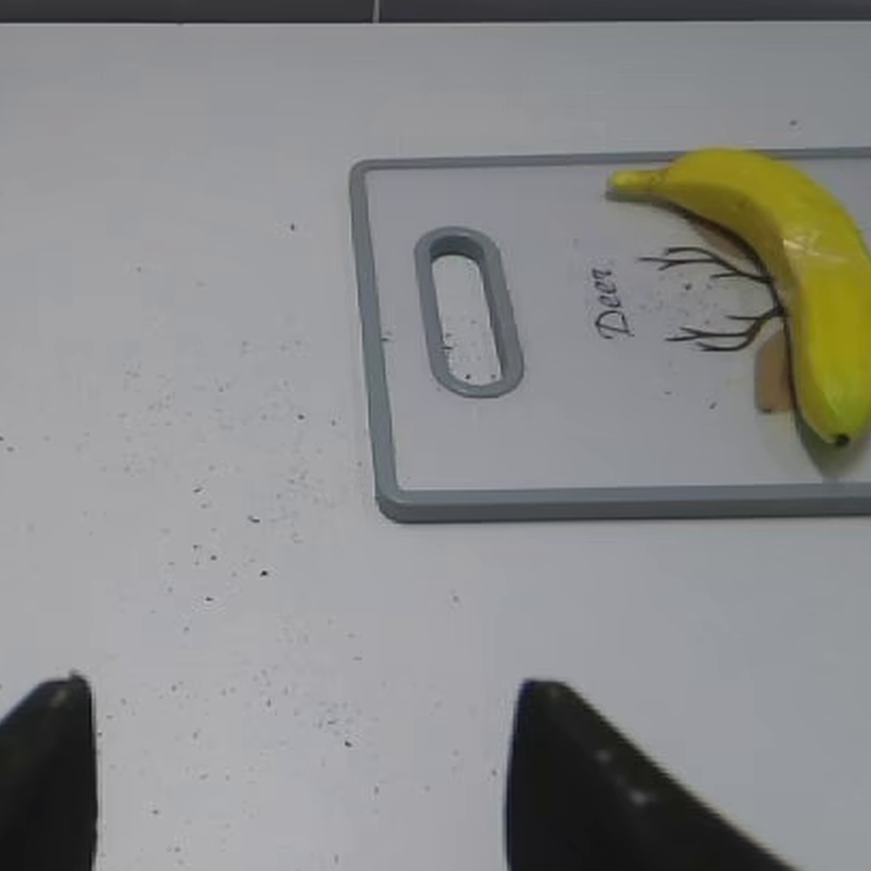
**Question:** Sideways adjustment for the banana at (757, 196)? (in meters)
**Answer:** right: 0.206

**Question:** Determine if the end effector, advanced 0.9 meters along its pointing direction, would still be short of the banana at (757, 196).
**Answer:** No.

